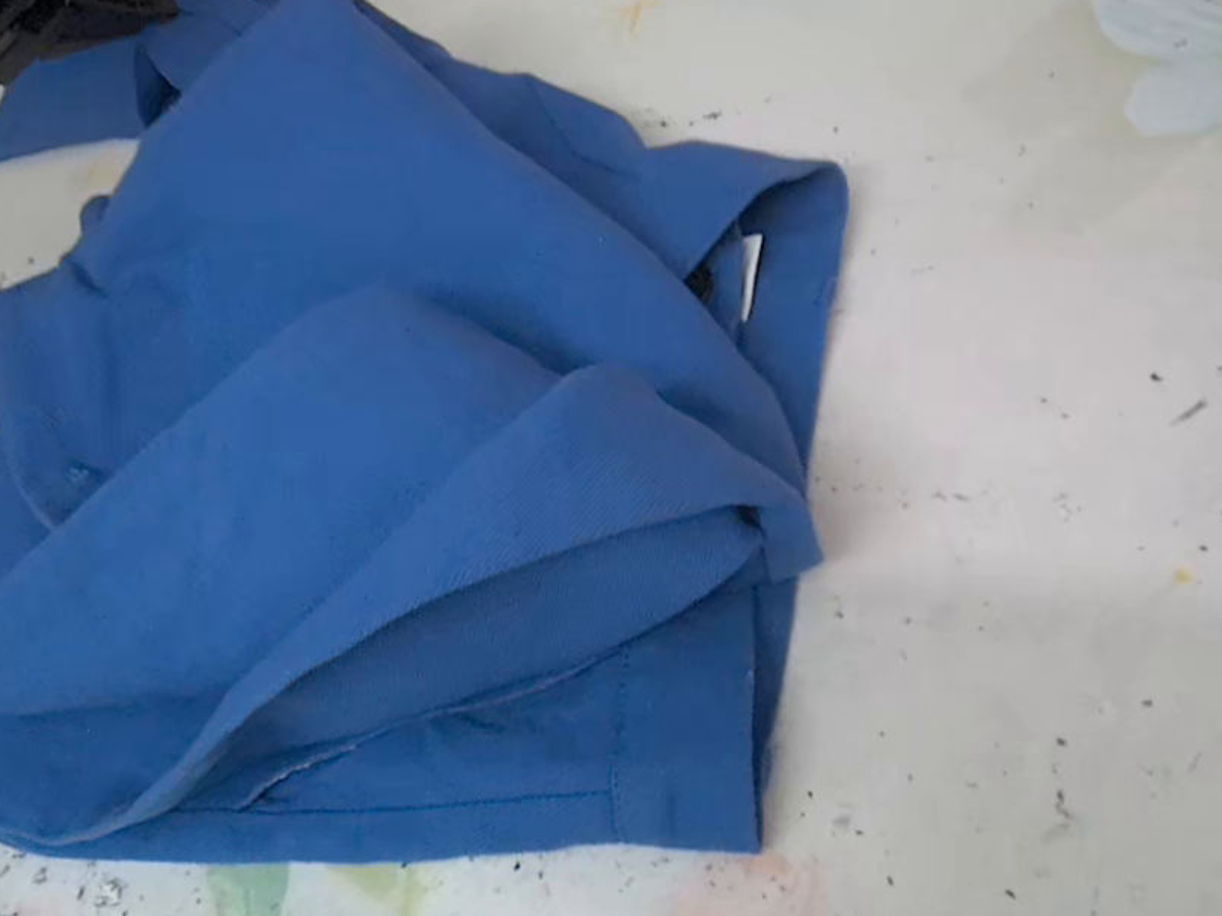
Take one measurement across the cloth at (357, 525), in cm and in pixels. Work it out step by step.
Actual span ≈ 28.8 cm
Edges: (280, 862), (464, 62)
Span in pixels = √((464 - 280)² + (862 - 62)²) = 821 px
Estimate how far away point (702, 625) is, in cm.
30.2
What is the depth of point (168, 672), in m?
0.313
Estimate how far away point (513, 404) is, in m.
0.285
